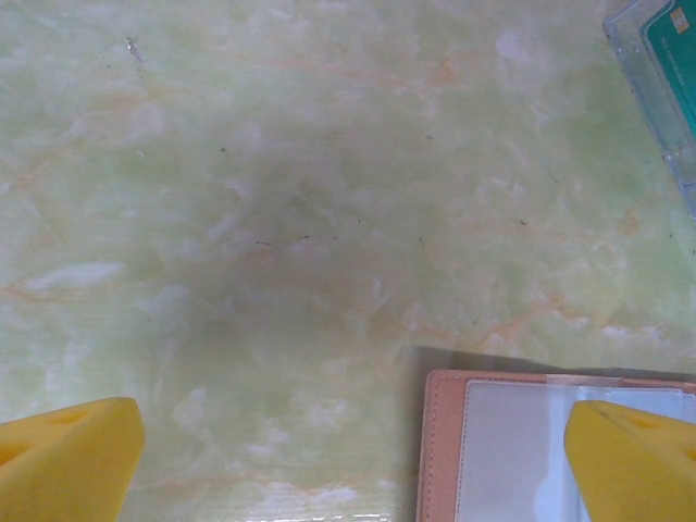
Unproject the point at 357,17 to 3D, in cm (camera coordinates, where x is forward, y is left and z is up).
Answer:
(19.2, -0.4, 11.0)

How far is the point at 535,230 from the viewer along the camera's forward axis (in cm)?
20.2

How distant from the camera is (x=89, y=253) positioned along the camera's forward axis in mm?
152

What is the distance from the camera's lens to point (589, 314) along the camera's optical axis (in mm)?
204

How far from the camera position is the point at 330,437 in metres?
0.17

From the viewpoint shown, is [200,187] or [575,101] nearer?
[200,187]

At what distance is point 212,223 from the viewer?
164 millimetres

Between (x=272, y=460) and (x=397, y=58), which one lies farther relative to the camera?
(x=397, y=58)

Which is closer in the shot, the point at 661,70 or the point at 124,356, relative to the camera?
the point at 124,356

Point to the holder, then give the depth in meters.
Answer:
(440,458), 0.168 meters

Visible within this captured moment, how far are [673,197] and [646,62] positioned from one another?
7.5cm

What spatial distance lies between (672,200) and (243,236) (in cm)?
22.5

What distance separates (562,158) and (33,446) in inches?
8.99

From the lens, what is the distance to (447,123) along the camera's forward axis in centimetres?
19.7

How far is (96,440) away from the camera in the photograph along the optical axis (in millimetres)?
78

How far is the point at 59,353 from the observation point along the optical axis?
14.5 centimetres

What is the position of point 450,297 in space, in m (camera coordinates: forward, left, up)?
(0.186, -0.045, -0.016)

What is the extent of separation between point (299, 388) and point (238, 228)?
0.07 meters
